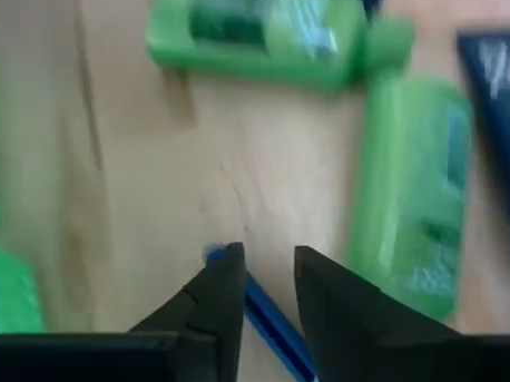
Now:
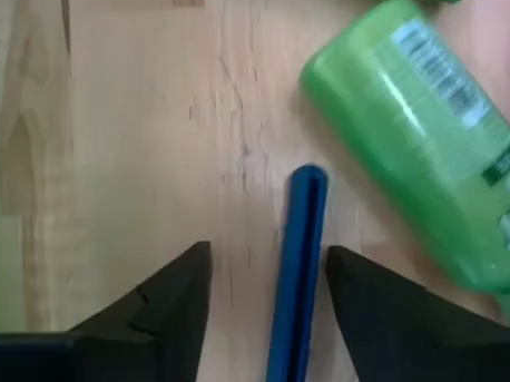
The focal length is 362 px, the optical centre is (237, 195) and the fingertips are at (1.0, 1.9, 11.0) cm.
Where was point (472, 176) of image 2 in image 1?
[415, 218]
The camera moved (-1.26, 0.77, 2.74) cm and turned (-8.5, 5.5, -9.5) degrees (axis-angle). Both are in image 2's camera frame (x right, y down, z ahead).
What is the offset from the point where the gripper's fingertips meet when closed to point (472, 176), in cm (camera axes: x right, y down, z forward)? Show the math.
In image 1: (415, 218)
Lens distortion: small
Corrected for the turn = (415, 218) rotated by (8.5, -5.5, 9.5) degrees = (372, 190)
Disparity in x = 372 − 472 = -100 px
Pixels from centre = 372 − 237 = 135 px
Depth = (focal length × move right − pixels from centre × move ahead) / disparity = (362 × (-1.26) − 135 × 2.74) / (-100) = (-456.12 − 369.9) / (-100) = -826.02 / (-100) = 8.3 cm
Right of the camera = (x − centre x) × depth / focal length = (472 − 237) × 8.3 / 362 = 5.4 cm
Down from the camera = (y − centre y) × depth / focal length = (176 − 195) × 8.3 / 362 = -0.4 cm
From the fingertips = (right, down, depth) − fingertips = (5.4, -0.4, 8.3) − (1.0, 1.9, 11.0) = (4.4, -2.3, -2.7) cm
Would the fingertips close on that exact spot? no
